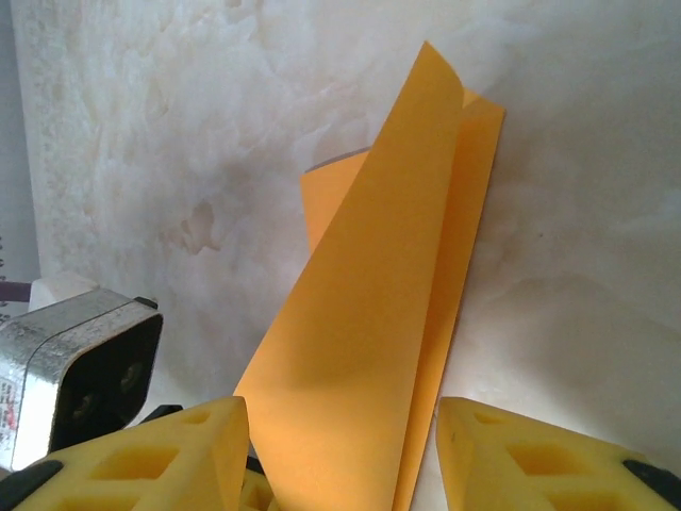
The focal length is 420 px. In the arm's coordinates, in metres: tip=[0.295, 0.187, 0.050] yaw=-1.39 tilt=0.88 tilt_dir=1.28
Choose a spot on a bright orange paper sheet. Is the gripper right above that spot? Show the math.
Bright orange paper sheet: at (301, 388)
Where the gripper would land: (392, 396)
Error right in the picture ≈ -0.016 m
Error up in the picture ≈ 0.002 m
Picture right, in the arm's axes = (cos(yaw), sin(yaw)) = (cos(-1.39), sin(-1.39)) = (0.180, -0.984)
Picture up, in the arm's axes = (-sin(yaw), cos(yaw)) = (0.984, 0.180)
Move = error right · picture right + error up · picture up = -0.016 · (0.180, -0.984) + 0.002 · (0.984, 0.180) = (-0.001, 0.016) m
Target = tip + move = (0.295, 0.187) + (-0.001, 0.016) = (0.294, 0.203) m
Distance to move = √((-0.001)² + 0.016²) = 0.016 m
Lined up (within 0.02 m)? 0.016 < 0.02, so yes
